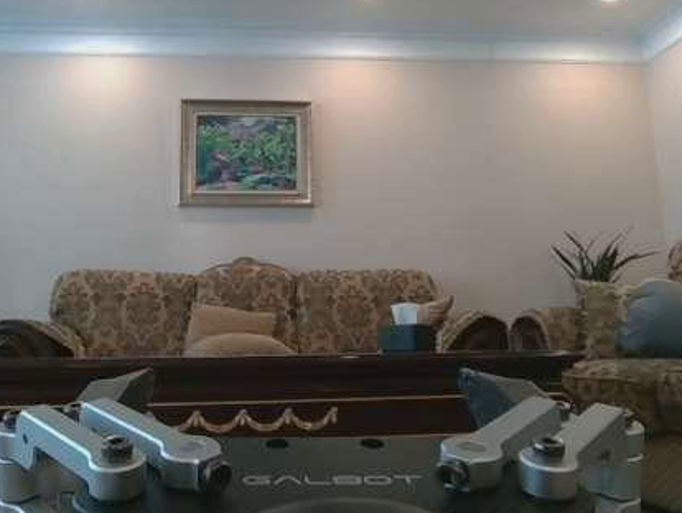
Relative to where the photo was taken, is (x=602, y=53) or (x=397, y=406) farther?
(x=602, y=53)

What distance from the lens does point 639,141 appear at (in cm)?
434.7

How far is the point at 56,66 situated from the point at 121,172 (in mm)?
785

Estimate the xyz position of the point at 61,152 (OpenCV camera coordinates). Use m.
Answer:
(-1.652, -0.615, 3.683)

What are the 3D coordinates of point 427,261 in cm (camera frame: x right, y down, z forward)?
(51.2, 2.8, 395.1)

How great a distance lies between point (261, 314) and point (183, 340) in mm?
422

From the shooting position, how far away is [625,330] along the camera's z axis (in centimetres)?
240.2

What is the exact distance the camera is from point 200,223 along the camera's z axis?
376.0 centimetres

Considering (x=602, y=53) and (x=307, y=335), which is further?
(x=602, y=53)

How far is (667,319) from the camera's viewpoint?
2271mm

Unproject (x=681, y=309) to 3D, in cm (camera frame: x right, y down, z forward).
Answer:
(112.4, 17.3, 226.1)

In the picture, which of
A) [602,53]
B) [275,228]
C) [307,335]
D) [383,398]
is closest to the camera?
[383,398]

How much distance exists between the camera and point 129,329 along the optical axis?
10.708 ft

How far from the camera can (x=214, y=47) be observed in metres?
3.940

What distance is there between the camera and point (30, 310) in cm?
349.9

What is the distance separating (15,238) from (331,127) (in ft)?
6.511

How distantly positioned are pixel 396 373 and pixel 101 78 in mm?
3034

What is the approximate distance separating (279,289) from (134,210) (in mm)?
1003

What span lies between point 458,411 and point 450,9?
3.037 metres

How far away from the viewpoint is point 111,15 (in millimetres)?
3770

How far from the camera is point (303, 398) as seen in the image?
5.150 feet

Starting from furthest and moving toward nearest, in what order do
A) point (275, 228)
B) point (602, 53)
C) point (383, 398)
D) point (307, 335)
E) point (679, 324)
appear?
point (602, 53), point (275, 228), point (307, 335), point (679, 324), point (383, 398)
